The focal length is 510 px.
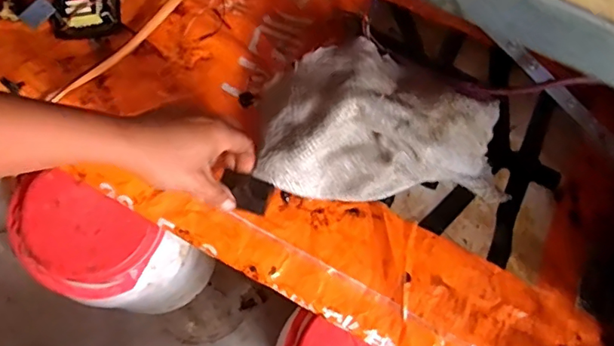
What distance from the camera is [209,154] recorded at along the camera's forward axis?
1.353 feet

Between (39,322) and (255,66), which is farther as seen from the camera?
(39,322)

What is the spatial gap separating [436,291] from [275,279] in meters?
0.150

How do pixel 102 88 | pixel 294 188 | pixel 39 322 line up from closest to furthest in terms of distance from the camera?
pixel 294 188 → pixel 102 88 → pixel 39 322

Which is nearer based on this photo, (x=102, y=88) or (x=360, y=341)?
(x=360, y=341)

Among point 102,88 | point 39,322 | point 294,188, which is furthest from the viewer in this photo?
point 39,322

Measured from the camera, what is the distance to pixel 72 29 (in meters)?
0.548

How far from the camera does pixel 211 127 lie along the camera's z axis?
1.373ft

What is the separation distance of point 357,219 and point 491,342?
162mm

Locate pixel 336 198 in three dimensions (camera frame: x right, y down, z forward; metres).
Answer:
(0.029, 0.024, 0.495)

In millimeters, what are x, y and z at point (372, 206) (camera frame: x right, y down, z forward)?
(63, 32, 494)

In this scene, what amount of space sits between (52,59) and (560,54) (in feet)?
1.721

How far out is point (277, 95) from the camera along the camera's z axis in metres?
0.508

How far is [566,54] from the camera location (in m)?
0.146

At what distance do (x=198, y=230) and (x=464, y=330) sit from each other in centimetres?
26.3

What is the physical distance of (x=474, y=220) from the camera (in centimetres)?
49.5

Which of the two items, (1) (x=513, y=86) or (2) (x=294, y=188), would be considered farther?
(1) (x=513, y=86)

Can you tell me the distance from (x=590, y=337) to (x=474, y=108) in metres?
0.240

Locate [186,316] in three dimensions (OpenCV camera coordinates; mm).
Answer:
(-179, 214, 760)

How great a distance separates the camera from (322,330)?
1.629 feet

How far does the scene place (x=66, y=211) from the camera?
1.692 feet

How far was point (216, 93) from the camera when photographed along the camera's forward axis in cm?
53.9

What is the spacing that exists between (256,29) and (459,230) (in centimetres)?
30.6
